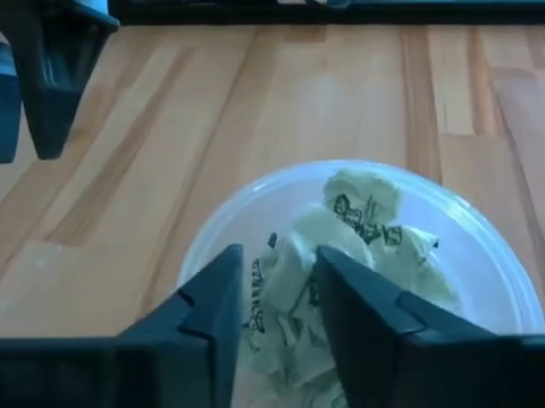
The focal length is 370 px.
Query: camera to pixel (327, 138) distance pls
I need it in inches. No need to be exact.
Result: 11 in.
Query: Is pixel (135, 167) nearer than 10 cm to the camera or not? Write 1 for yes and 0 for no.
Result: 0
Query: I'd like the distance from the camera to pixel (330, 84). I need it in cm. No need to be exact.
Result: 31 cm.
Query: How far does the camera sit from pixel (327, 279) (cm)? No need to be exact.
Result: 9 cm.
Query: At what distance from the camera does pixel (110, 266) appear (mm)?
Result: 220 mm.
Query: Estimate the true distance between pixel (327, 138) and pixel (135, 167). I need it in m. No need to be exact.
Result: 0.14 m.
